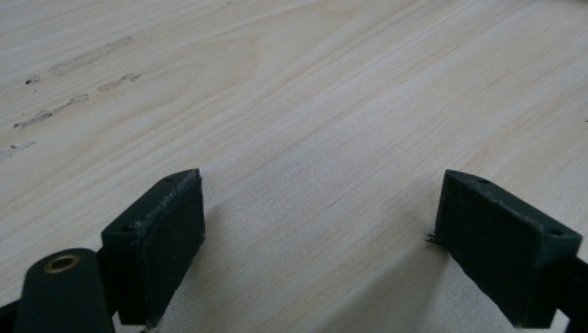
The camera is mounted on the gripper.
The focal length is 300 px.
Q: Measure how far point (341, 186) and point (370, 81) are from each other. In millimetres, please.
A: 57
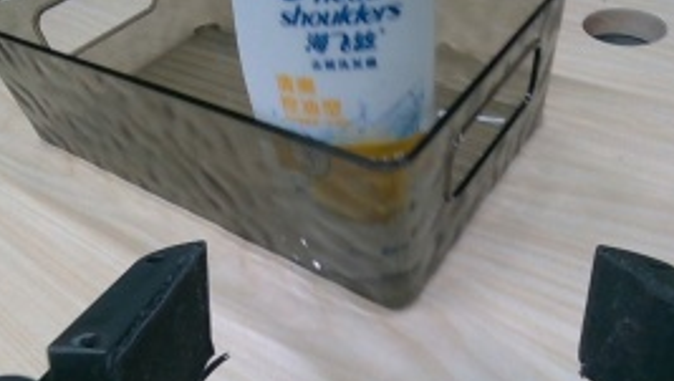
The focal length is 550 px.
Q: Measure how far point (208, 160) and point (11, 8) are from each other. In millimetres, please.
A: 165
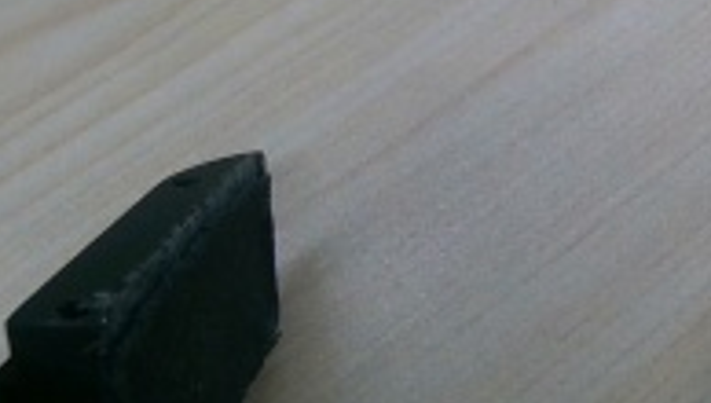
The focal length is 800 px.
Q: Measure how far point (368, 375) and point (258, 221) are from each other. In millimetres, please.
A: 29
